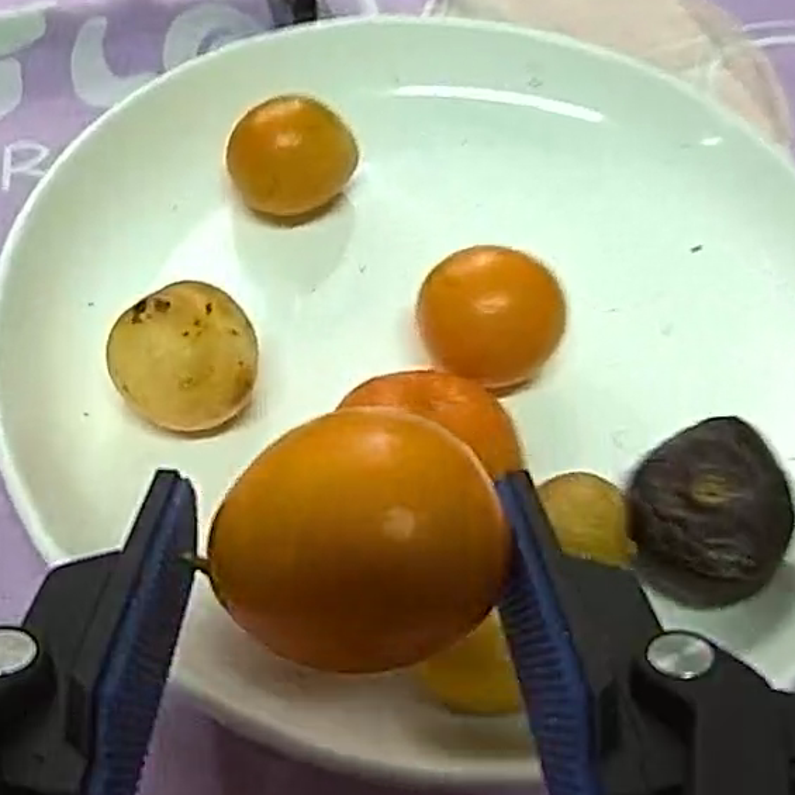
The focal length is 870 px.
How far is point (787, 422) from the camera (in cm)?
22.0
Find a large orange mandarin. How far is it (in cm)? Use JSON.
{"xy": [356, 548], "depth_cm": 9.6}
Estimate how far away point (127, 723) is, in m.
0.078
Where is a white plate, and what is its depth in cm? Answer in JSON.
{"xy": [716, 282], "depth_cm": 26.1}
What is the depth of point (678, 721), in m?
0.069
